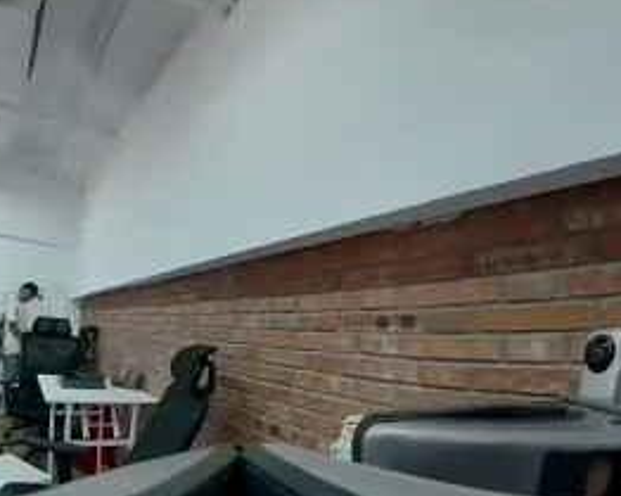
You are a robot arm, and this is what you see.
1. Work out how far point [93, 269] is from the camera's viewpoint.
approximately 2.99 m
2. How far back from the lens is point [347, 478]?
approximately 0.08 m
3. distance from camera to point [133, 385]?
approximately 1.93 m
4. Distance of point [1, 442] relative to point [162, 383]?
approximately 1.90 m
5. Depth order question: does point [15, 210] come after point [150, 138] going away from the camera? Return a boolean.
true
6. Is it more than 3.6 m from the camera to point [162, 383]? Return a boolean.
false
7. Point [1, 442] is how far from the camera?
approximately 1.99 m
